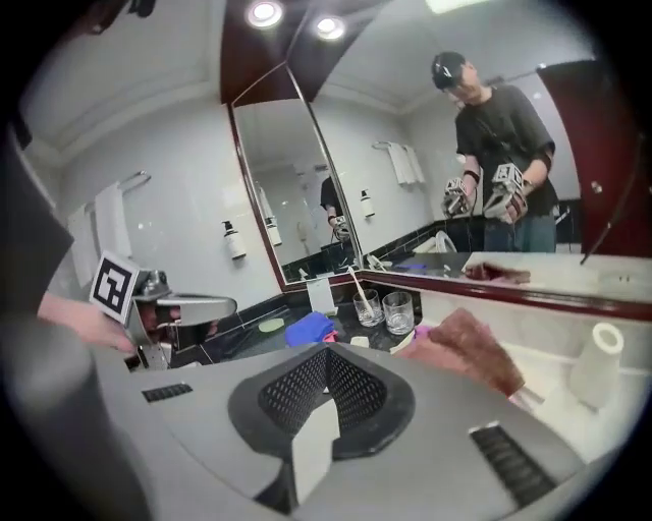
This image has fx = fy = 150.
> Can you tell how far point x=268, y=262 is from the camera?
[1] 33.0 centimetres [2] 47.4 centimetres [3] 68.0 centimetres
3
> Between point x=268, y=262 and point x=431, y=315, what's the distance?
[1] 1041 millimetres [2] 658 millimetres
2
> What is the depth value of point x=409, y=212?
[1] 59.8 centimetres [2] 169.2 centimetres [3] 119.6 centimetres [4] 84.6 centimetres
3
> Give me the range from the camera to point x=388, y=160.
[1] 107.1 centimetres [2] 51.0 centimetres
1
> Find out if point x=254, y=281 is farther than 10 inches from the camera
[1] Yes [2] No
1
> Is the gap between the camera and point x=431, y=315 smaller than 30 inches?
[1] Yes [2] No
1
